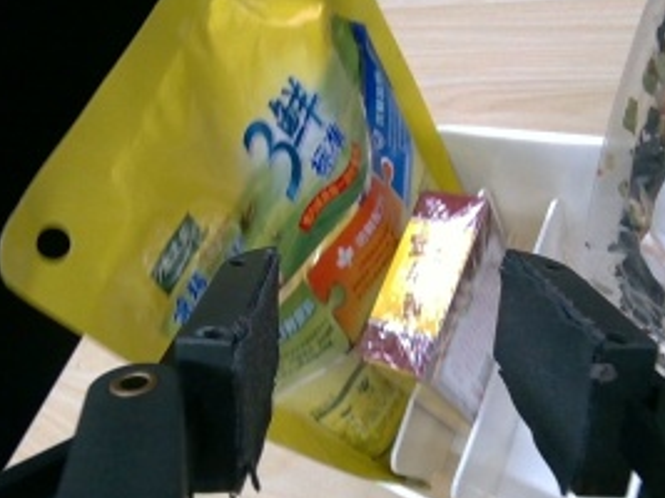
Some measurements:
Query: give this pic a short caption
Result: gripper reaching for packaged goods
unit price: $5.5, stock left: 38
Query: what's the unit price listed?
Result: $5.5
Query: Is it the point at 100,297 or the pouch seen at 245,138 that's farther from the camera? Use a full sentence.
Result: In terms of distance to the camera, between the point at 100,297 and the pouch seen at 245,138 the larger belongs to the pouch seen at 245,138.
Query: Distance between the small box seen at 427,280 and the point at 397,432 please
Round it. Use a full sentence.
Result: The distance of the small box seen at 427,280 from the point at 397,432 is about 8 centimetres.
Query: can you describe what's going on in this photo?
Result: a gripper with two black fingers is reaching over a white divided container. between the fingers there's a small box with a maroon and gold top, next to a big shiny yellow packet with chinese writing on it. at the right edge there's a clear bag with dark, dried-looking bits inside.
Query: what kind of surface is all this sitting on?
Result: a light wood-grain surface
